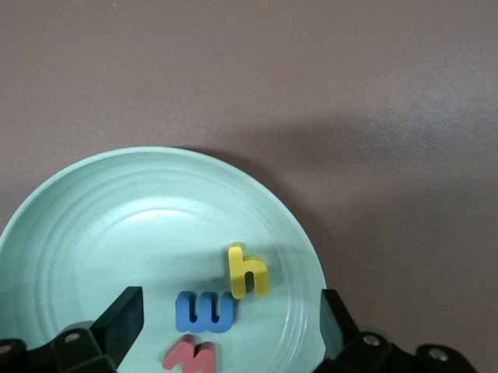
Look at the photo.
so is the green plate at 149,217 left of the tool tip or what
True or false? true
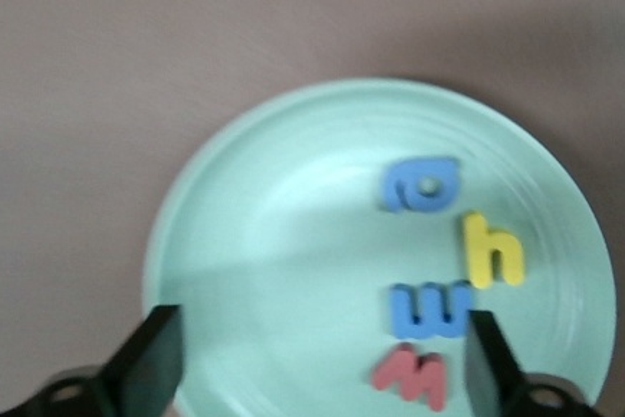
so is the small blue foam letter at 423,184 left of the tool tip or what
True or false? false
